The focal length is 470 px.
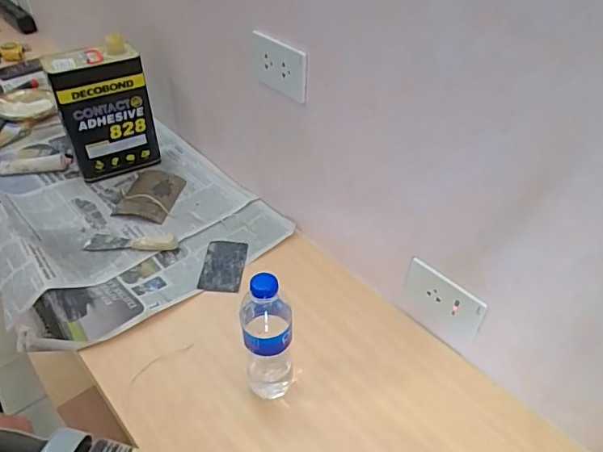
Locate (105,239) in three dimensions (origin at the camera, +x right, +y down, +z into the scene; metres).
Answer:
(-0.350, 0.024, 0.837)

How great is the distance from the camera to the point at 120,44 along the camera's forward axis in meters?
0.87

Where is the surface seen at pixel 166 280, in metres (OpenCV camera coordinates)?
(-0.224, 0.090, 0.777)

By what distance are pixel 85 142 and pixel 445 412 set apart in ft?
2.57

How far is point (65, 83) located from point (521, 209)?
754 millimetres

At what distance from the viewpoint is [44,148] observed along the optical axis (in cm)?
103.7

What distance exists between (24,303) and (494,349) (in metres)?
0.68

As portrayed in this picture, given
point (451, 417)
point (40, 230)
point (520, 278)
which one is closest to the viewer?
point (520, 278)

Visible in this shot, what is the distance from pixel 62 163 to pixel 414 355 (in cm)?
79.4

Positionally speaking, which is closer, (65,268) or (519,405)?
(519,405)

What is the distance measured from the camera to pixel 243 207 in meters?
0.90

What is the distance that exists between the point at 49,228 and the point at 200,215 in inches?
10.63

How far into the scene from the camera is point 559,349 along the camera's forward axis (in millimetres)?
559

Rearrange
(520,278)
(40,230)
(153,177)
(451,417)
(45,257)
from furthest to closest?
(153,177), (40,230), (45,257), (451,417), (520,278)

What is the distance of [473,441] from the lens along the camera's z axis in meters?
0.59

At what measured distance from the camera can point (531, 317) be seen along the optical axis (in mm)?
568

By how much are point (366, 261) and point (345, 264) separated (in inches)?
1.95

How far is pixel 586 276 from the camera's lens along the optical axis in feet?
1.63

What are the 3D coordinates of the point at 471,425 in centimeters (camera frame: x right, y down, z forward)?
(22.0, 25.9, 60.7)

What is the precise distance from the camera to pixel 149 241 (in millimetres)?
822

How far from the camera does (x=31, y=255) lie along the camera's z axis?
73.9 cm

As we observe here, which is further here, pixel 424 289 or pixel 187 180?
pixel 187 180
